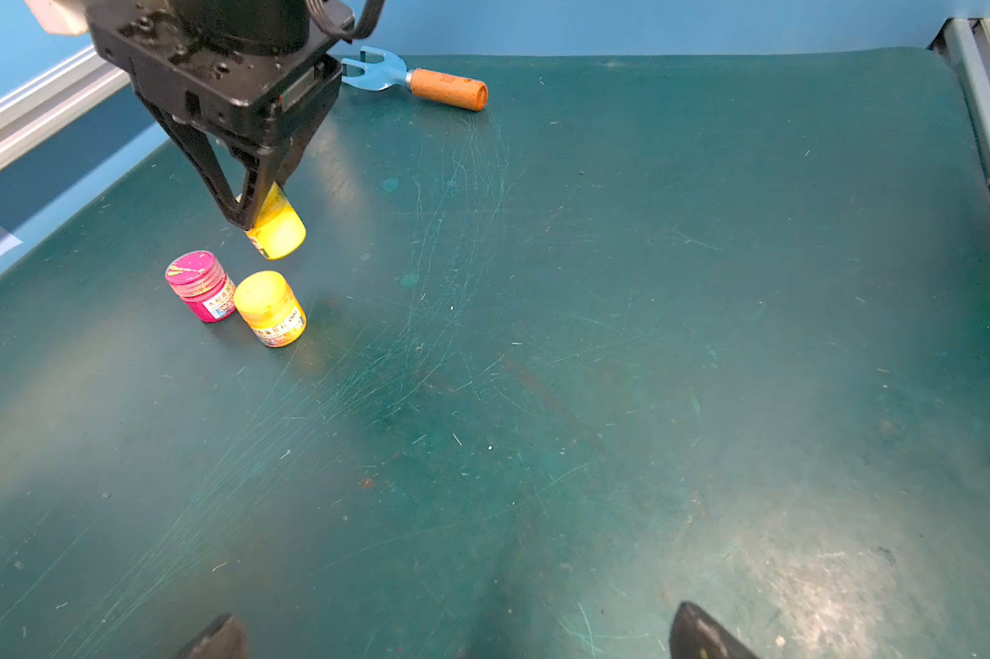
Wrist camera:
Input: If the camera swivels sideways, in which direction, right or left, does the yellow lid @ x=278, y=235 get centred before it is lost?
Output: left
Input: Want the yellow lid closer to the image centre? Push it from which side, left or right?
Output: left
